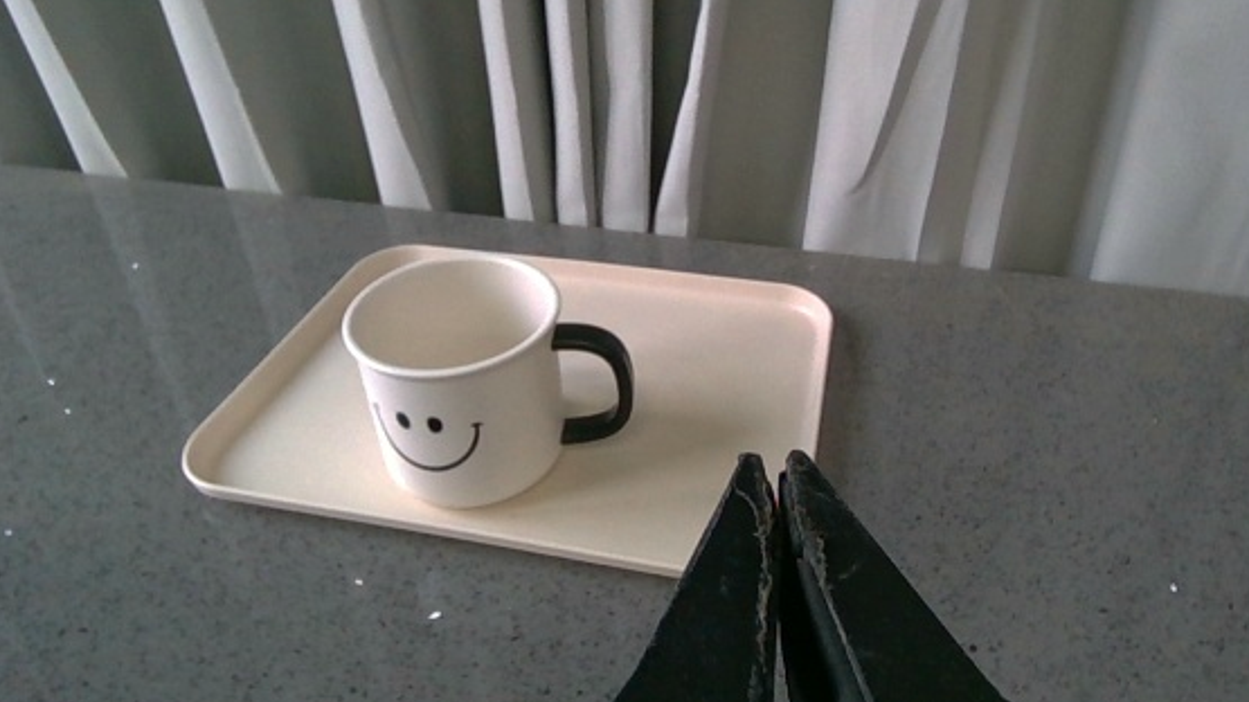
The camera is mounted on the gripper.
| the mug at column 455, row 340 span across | 0.11 m |
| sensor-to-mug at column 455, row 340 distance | 0.45 m |
